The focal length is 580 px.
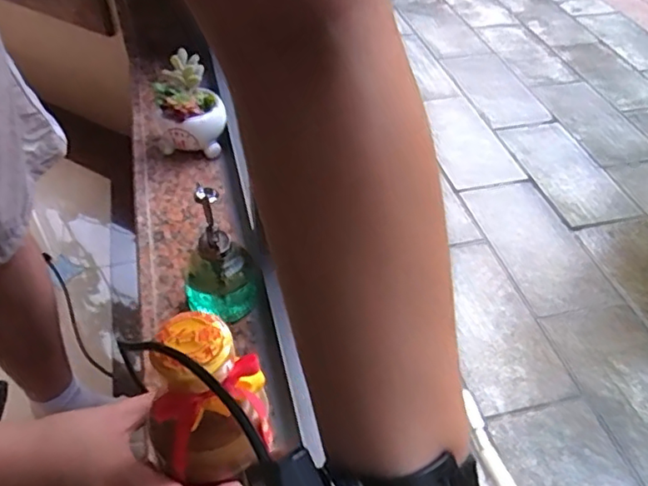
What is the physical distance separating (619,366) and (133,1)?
1394mm

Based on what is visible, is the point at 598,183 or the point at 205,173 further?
the point at 598,183

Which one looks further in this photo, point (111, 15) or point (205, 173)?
point (111, 15)

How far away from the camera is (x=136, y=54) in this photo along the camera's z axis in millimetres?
951

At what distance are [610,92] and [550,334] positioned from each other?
1.08 m

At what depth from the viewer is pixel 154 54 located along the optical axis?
0.94 metres

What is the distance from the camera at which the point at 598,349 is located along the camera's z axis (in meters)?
1.54

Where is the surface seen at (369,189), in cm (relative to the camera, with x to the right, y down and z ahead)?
(1.7, -2.0, 22.1)

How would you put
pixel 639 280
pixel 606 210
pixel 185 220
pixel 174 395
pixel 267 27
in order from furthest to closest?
pixel 606 210 > pixel 639 280 > pixel 185 220 > pixel 174 395 > pixel 267 27

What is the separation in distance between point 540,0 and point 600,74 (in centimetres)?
52.3

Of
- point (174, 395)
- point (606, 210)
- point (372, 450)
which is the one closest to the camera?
point (372, 450)

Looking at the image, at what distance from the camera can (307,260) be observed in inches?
9.63

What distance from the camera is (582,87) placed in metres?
2.16

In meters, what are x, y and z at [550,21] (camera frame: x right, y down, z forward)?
(0.932, -0.915, 2.408)

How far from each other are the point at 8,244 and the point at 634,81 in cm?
226.7

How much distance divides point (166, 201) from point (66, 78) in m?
0.70

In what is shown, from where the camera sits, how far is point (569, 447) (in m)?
1.36

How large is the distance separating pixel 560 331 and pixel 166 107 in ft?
4.09

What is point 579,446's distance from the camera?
136.1 cm

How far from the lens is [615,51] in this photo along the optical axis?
7.395 feet

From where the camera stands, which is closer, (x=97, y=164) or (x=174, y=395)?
(x=174, y=395)

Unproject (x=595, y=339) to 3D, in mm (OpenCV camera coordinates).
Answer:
(723, 259, 1558)

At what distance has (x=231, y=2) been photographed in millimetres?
217
